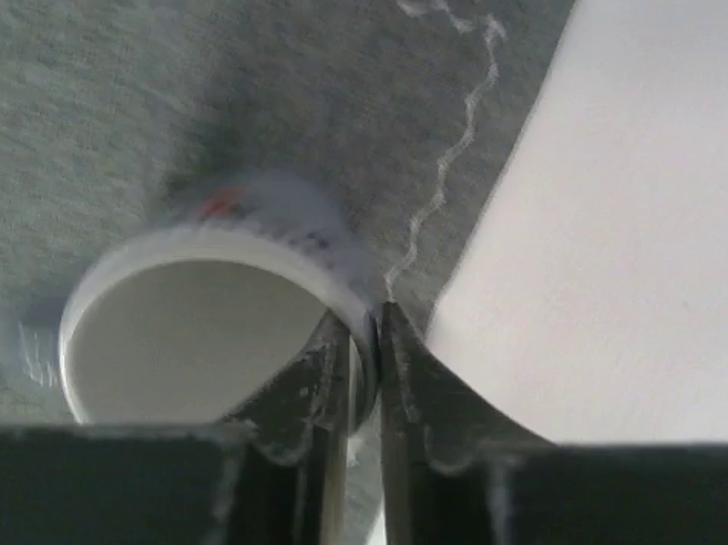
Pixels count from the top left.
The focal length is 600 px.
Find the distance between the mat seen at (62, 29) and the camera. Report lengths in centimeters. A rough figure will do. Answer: About 18 cm
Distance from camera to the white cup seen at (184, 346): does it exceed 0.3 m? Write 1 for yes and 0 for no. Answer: 0
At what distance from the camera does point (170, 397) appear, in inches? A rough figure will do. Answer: About 6 in
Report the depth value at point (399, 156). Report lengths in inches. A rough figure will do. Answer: About 8 in
